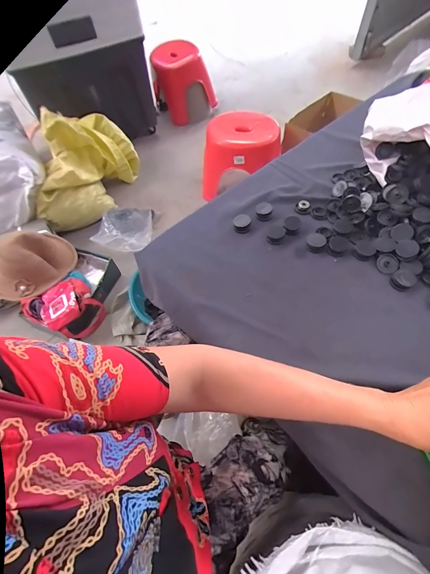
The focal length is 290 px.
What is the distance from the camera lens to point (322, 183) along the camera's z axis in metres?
0.623

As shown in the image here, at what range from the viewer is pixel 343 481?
0.356 m

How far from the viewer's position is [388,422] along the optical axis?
30.5cm

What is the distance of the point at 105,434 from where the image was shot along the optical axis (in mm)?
252

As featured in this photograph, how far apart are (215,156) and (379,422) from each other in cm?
110.8

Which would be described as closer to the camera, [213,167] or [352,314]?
[352,314]

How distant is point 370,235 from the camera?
538mm

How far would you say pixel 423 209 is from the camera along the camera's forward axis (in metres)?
0.515

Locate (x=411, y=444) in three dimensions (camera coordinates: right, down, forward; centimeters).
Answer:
(20.5, 16.4, 30.1)

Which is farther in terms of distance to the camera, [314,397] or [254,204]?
[254,204]

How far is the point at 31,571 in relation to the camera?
0.502 feet

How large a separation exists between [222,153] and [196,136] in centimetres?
52.3

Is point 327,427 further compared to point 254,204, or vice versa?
point 254,204

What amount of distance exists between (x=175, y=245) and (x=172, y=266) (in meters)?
0.046

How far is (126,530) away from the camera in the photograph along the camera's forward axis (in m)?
0.214

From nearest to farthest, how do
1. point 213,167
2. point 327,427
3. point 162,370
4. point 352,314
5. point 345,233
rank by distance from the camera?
1. point 162,370
2. point 327,427
3. point 352,314
4. point 345,233
5. point 213,167

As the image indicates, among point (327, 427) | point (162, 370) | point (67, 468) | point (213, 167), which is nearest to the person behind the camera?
point (67, 468)

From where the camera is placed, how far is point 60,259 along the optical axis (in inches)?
40.15

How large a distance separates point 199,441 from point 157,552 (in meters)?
0.585

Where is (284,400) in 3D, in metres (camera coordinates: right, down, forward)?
(0.078, 0.126, 0.322)

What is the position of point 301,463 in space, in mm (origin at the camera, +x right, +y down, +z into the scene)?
(213, 436, 714)

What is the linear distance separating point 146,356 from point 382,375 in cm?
33.3

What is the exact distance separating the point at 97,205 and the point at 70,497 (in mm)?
1220
